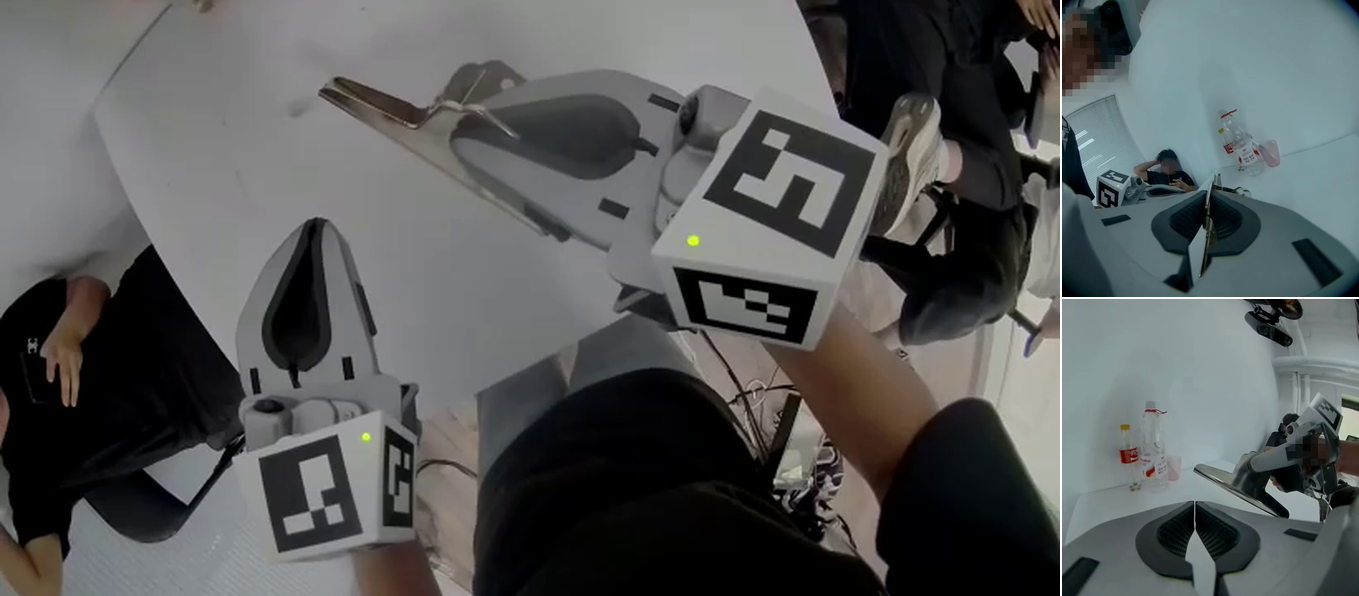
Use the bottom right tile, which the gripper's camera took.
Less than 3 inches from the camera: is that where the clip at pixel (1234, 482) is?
Nope
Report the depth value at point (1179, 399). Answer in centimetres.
Approximately 36.6 centimetres
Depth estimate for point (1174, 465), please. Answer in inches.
Approximately 15.6 inches
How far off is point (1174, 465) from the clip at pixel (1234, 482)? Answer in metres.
Approximately 0.304 metres
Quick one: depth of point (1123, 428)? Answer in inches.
Approximately 9.6 inches
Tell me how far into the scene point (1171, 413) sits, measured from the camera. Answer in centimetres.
Approximately 36.4 centimetres
